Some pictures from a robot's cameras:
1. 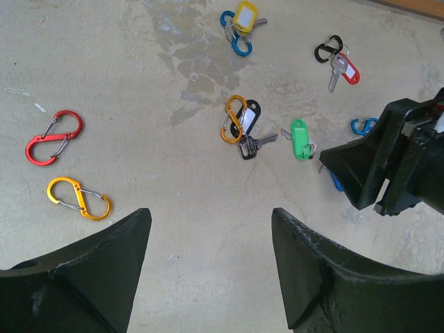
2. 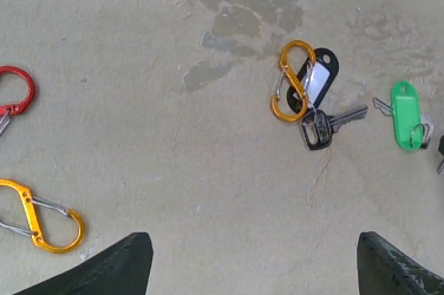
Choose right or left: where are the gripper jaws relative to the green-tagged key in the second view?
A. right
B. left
B.
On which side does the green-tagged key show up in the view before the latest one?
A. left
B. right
B.
